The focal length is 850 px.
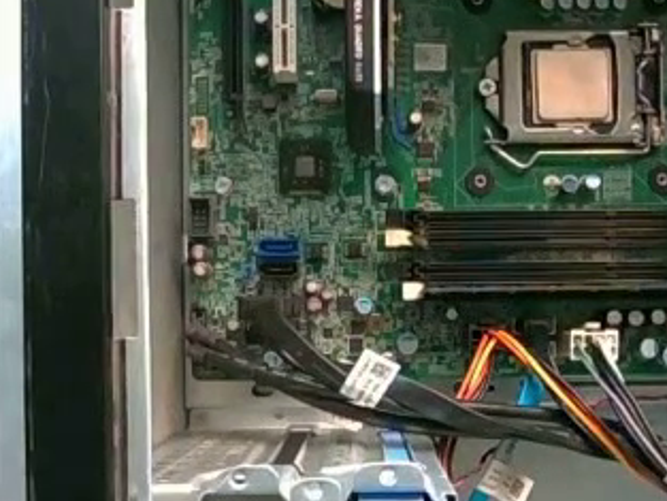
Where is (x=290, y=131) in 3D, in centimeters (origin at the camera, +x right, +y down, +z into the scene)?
(-1.7, -4.8, 35.0)

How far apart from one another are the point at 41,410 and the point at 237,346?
0.126 meters

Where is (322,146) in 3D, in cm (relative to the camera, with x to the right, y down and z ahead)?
(-0.4, -4.2, 34.8)

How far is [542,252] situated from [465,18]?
0.101 meters

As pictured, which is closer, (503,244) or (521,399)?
(521,399)

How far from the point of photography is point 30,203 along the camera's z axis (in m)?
0.191

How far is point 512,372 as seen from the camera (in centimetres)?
31.2

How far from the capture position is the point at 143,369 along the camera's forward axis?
194 millimetres

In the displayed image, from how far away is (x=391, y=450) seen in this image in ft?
0.784

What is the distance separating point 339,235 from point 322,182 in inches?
0.89

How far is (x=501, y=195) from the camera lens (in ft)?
1.132

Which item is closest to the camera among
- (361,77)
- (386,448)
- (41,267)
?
(41,267)

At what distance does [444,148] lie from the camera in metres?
0.348

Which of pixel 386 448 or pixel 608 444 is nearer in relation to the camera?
pixel 386 448

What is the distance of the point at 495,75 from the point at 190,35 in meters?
0.125

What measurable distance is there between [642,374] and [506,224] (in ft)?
0.274

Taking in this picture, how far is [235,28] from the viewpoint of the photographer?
13.76 inches

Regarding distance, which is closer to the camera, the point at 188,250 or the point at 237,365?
the point at 237,365

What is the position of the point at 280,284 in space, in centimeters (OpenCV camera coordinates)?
(-2.1, 1.4, 34.2)

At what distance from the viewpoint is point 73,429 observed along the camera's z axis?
0.186 meters

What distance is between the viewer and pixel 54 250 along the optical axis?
18.9cm

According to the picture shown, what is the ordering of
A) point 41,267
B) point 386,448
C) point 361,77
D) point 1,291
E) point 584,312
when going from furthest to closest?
point 1,291 > point 584,312 > point 361,77 > point 386,448 > point 41,267

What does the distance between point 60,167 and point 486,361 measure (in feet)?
0.567
